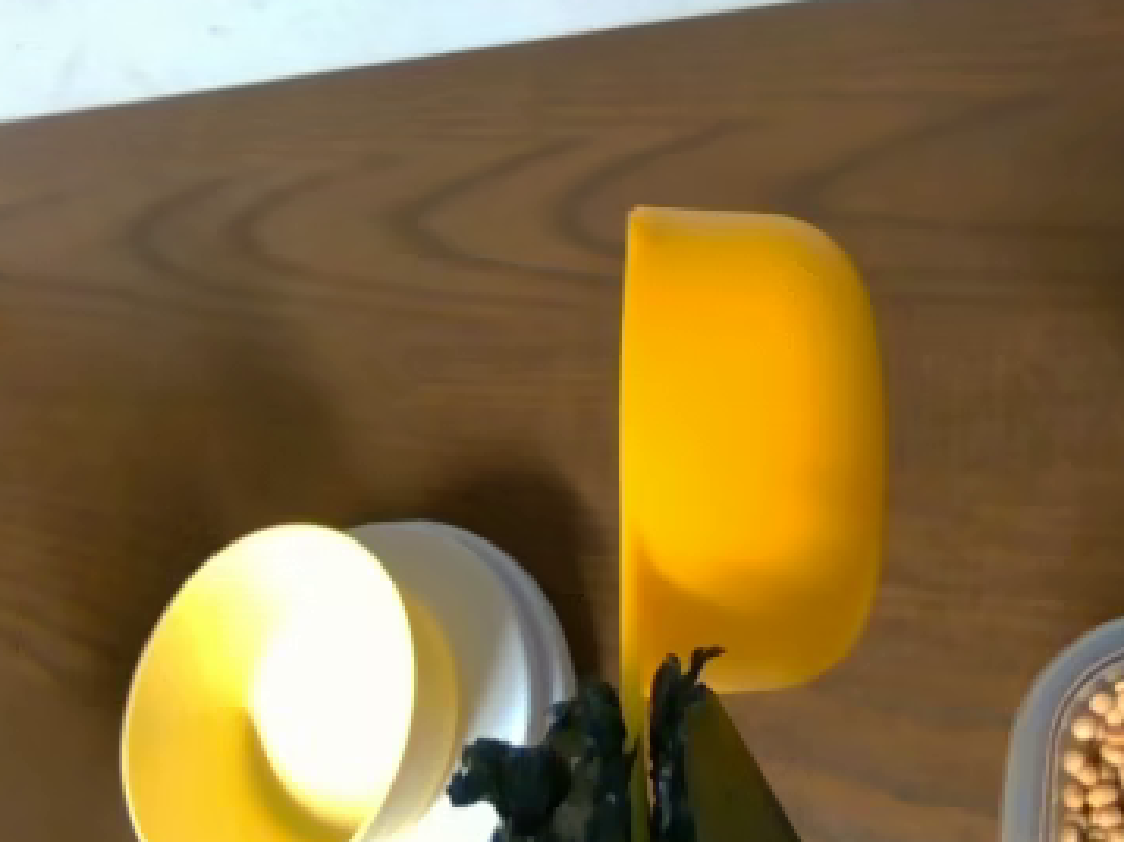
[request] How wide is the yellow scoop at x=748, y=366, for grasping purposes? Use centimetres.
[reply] approximately 3.0 cm
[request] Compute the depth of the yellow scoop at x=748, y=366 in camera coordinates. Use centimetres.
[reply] approximately 11.0 cm
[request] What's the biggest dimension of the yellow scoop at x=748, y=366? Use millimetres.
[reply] approximately 55 mm
